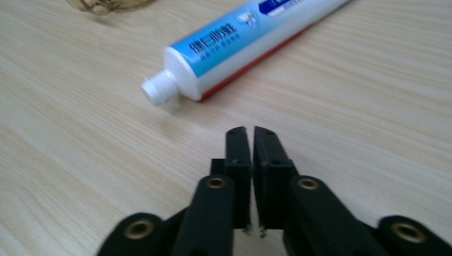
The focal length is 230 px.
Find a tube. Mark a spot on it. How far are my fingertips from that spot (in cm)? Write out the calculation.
Where the fingertips would meet: pixel (243, 141), depth ≈ 11.2 cm
Tube: pixel (213, 54), depth ≈ 13.8 cm
Forward = object depth - fingertip depth = 13.8 - 11.2 = 2.6 cm
Right of the fingertips ≈ -1.6 cm
Down from the fingertips ≈ -5.0 cm
Distance = √(forward² + right² + down²) = √(2.6² + (-1.6)² + (-5.0)²) = 5.9 cm
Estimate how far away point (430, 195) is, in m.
0.117
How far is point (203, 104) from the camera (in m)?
0.159
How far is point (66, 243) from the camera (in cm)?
12.2
